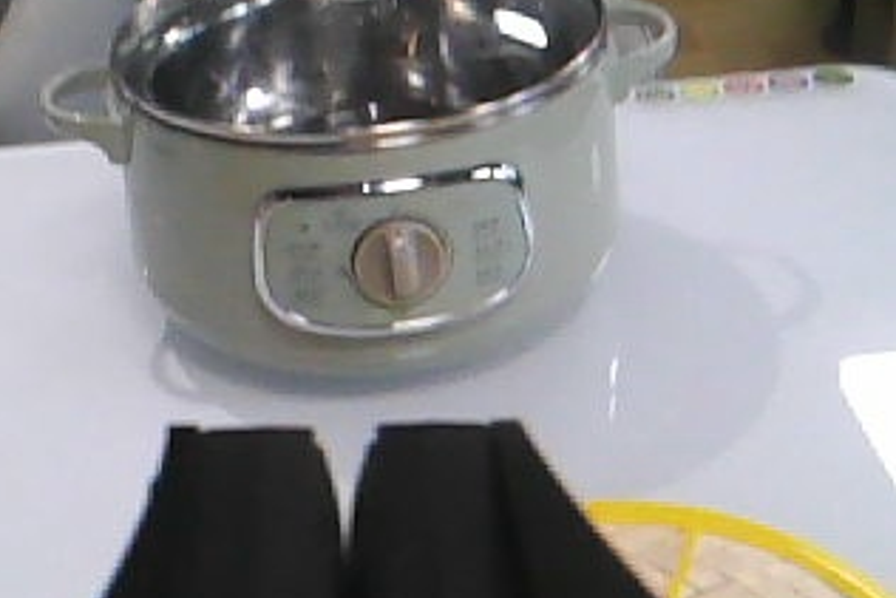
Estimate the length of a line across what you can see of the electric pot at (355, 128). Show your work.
True size ≈ 25.0 cm
Opposite edges: (108, 65), (612, 228)
Apparent size = √((612 − 108)² + (228 − 65)²) = 530 px
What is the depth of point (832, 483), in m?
0.58
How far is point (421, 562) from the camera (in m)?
0.10
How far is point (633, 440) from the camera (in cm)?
60.8
